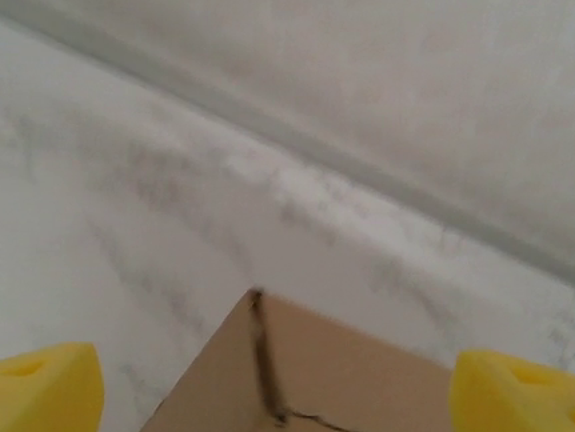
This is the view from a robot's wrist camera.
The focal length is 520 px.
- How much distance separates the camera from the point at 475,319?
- 44.5 centimetres.
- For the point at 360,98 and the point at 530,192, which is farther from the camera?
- The point at 530,192.
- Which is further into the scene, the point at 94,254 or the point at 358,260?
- The point at 358,260.
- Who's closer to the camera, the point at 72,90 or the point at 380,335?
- The point at 72,90.
